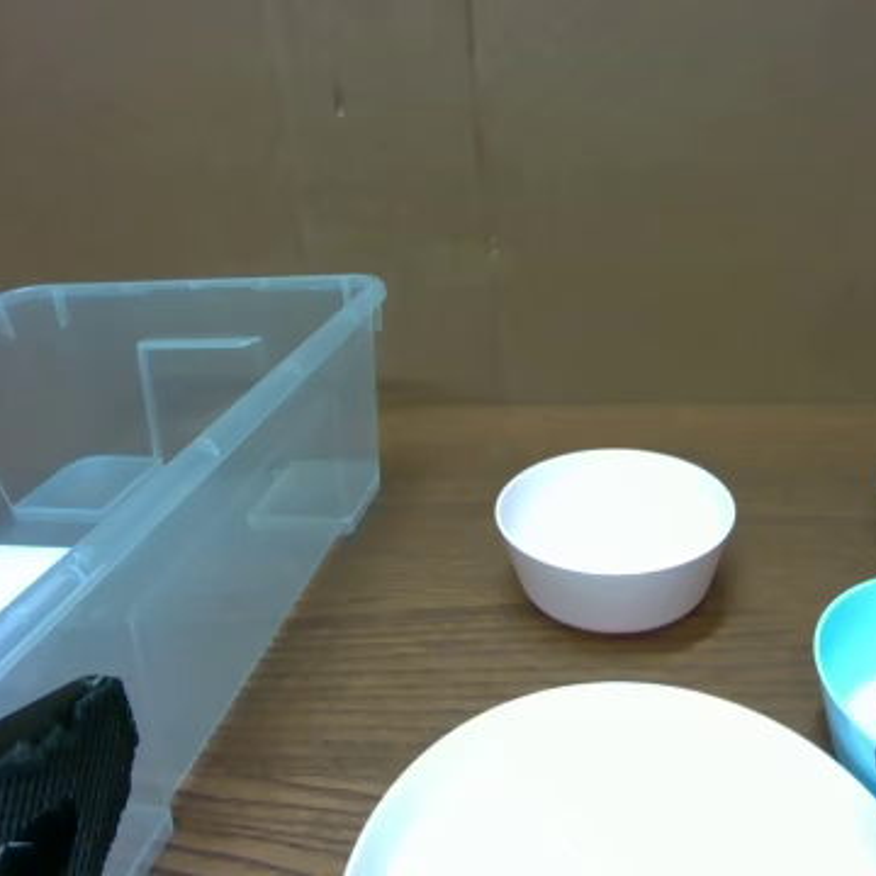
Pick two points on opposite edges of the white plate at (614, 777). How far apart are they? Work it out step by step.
Real size ≈ 16.2 cm
Edge pixels: (397, 778), (852, 778)
Size in pixels = 852 − 397 = 455 px
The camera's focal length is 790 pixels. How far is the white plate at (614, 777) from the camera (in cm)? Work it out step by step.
Distance = focal length × real size ÷ size in pixels = 790 × 16.2 ÷ 455 = 28.1 cm
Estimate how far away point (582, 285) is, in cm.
59.2
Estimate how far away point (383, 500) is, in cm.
51.0
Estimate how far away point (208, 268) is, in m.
0.634
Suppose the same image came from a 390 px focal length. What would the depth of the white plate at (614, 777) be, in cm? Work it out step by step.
Distance = focal length × real size ÷ size in pixels = 390 × 16.2 ÷ 455 = 13.9 cm
